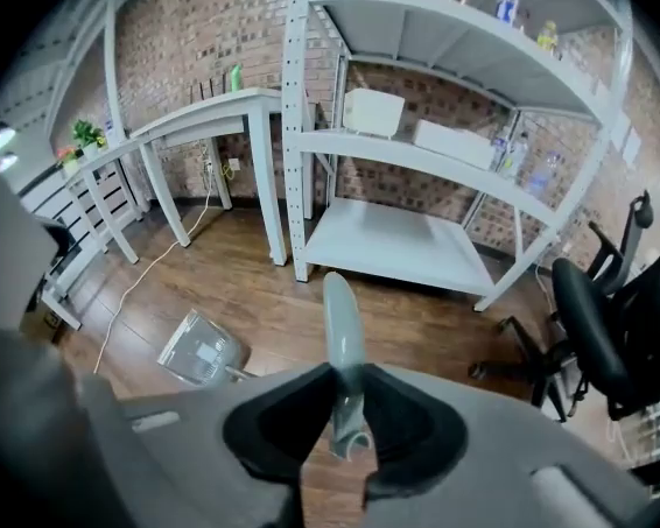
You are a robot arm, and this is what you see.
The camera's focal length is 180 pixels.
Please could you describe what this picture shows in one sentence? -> A wide-angle view shows a gripper holding a pale, rounded handle above a wooden floor, with white metal shelves and tables against a brick wall and a black office chair to the right.
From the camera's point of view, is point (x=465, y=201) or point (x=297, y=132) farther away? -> Point (x=465, y=201).
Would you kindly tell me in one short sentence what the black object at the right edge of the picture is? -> It is a black office chair.
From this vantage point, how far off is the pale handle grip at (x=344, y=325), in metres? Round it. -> 0.11 m.
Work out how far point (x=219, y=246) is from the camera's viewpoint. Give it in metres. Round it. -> 1.04 m.
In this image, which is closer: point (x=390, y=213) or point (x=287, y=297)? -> Point (x=287, y=297).
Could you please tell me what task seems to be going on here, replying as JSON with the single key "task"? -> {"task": "using a gripper to hold a pale handle, possibly to pick up or move a dustpan or similar cleaning tool"}
